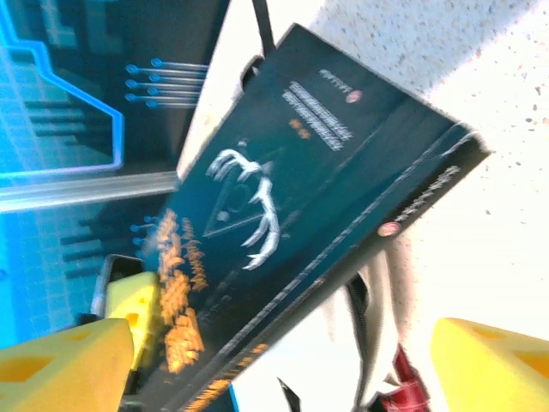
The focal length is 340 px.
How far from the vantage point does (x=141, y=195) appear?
0.929m

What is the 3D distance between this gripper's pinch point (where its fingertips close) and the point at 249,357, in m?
0.058

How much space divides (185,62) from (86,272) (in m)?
0.555

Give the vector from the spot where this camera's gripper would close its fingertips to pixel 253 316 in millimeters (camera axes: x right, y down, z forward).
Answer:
(-11, 9, 45)

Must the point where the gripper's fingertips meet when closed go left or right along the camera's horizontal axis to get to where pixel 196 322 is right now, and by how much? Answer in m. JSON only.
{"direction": "left", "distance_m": 0.041}

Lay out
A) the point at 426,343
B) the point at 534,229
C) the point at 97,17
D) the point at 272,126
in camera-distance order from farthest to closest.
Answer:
the point at 97,17 → the point at 426,343 → the point at 534,229 → the point at 272,126

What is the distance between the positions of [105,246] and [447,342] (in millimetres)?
902

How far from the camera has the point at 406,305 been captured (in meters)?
0.286

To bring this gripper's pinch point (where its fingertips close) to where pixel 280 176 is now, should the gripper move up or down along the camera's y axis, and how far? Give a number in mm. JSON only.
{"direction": "up", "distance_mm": 49}

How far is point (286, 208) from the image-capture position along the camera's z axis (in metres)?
0.140

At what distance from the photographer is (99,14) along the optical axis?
467 mm

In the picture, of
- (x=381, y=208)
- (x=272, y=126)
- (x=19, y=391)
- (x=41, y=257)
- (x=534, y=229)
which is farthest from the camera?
(x=41, y=257)

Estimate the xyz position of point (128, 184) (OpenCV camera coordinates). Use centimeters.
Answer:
(-40.1, -6.9, 91.0)

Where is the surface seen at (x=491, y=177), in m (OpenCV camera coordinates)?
(0.136, -0.020, 0.209)

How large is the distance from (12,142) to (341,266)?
2.532 feet

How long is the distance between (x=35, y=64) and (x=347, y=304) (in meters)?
0.574

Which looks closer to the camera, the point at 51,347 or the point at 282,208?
the point at 51,347

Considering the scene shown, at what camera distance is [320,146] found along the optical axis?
135mm

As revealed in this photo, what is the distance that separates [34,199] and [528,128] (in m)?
0.958

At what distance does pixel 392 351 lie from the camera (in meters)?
0.268

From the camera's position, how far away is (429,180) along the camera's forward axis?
9.9 centimetres

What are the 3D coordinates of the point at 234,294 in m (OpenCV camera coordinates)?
(-0.018, 0.038, 0.151)

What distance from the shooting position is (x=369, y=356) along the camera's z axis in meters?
0.262

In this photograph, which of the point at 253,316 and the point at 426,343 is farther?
the point at 426,343

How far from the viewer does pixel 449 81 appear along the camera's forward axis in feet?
0.734

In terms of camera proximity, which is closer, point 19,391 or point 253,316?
point 19,391

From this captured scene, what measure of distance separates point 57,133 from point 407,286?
0.700 meters
